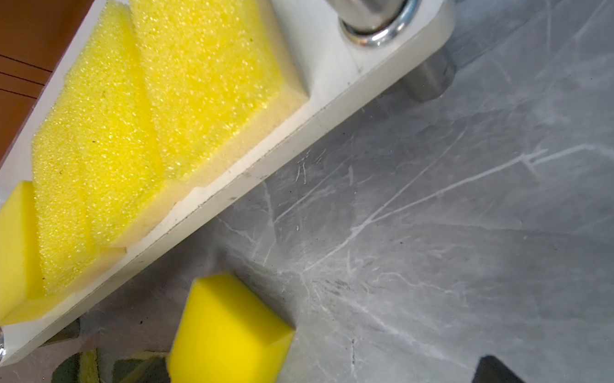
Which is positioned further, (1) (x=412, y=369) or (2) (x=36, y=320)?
(2) (x=36, y=320)

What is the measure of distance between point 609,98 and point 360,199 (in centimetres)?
11.5

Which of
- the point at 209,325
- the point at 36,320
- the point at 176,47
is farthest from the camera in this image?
the point at 36,320

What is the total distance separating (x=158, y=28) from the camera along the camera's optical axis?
0.15 m

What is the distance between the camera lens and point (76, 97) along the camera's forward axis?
0.20m

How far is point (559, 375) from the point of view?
0.12 m

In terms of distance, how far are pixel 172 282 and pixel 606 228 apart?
0.963 feet

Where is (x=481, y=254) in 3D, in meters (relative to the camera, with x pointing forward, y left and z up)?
(0.138, -0.081, -0.028)

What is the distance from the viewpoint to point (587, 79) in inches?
4.74

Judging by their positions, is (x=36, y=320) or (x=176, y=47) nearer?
(x=176, y=47)

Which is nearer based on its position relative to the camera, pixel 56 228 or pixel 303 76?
pixel 303 76

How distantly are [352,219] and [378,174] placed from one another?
2.9cm

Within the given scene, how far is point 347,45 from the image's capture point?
11.3 centimetres

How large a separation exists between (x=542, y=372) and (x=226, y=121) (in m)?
0.16

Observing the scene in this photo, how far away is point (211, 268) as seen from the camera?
0.818 ft

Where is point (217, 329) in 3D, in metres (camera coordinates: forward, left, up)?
(0.194, 0.055, -0.080)

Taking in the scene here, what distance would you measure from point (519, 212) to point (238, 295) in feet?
0.55

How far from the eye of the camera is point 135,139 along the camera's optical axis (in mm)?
155

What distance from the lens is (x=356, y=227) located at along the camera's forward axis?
0.581 ft

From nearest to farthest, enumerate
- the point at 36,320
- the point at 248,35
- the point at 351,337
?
the point at 248,35
the point at 351,337
the point at 36,320

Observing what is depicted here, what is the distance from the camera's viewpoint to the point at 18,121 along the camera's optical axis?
606 mm

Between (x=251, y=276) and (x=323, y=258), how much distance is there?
63mm

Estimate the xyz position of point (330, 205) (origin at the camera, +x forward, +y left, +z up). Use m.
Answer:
(0.189, -0.015, -0.008)
